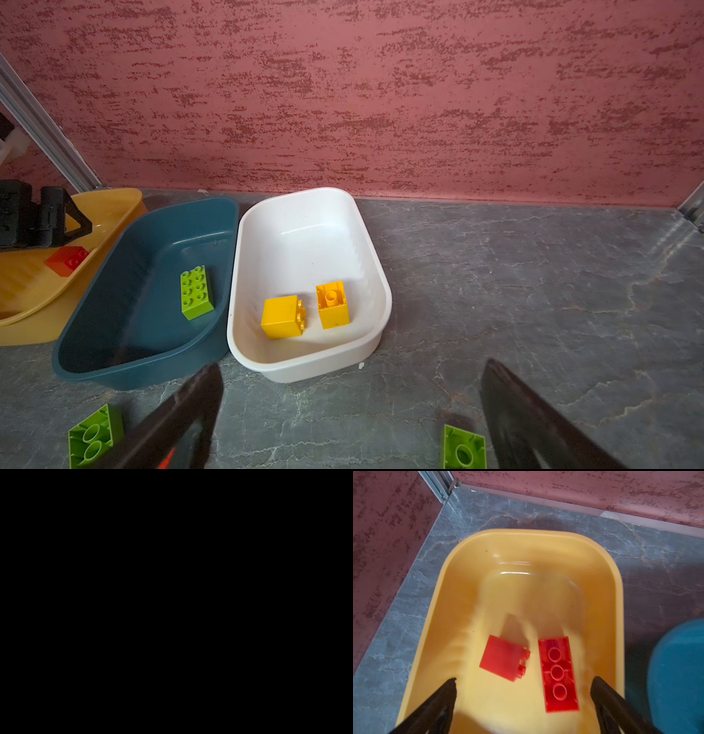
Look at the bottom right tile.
Prompt: Give the vertical distance between the gripper's pointing direction and the mustard tub near column 533, row 532 in the hand-mounted camera view. [inches] Leave out the unit. Count down as positive.
Response: -3.1

Prompt: Would moving the gripper 3 inches in its pointing direction leave it still before the mustard tub near column 533, row 532? (yes/no)
Response: yes

Prompt: From the jaws, how far left or right is the mustard tub near column 533, row 532 (inches)? Leave out the unit. Positive means right.
Response: 0.5

